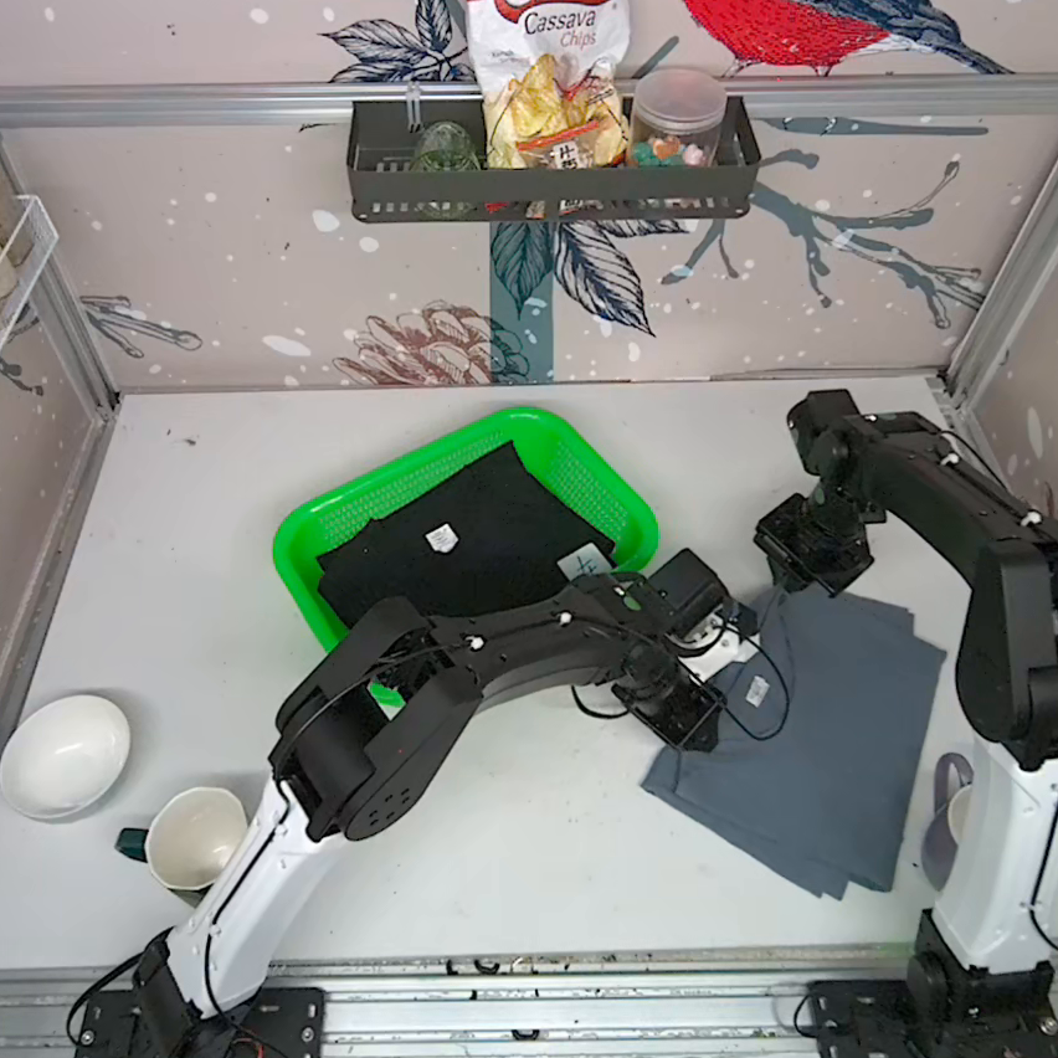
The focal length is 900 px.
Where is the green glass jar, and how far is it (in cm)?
(447, 143), 91.3 cm
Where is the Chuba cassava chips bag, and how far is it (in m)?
(550, 6), 0.807 m
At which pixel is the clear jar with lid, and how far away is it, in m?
(682, 111), 0.829 m
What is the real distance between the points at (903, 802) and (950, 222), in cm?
69.0
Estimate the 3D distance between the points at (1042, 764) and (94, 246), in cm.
108.3
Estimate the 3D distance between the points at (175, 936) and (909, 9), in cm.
106.1
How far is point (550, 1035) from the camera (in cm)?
75.7
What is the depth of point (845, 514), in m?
0.813
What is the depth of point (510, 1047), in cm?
75.1
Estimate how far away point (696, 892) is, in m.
0.828
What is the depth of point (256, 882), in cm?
59.3
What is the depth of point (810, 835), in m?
0.841
